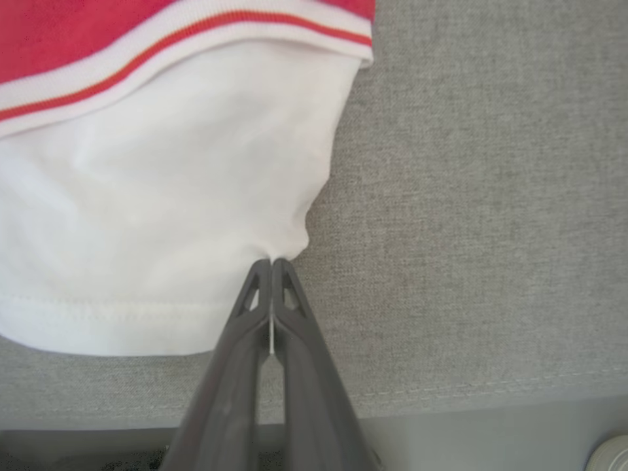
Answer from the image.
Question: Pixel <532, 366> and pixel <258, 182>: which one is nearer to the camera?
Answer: Pixel <258, 182>

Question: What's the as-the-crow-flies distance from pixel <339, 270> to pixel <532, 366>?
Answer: 4 inches

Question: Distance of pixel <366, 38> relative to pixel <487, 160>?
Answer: 2 inches

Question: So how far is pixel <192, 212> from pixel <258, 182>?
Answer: 1 inch

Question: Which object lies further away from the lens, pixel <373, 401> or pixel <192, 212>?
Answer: Pixel <373, 401>

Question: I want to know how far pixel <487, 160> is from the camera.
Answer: 5 inches

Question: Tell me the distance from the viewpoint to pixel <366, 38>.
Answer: 4 inches

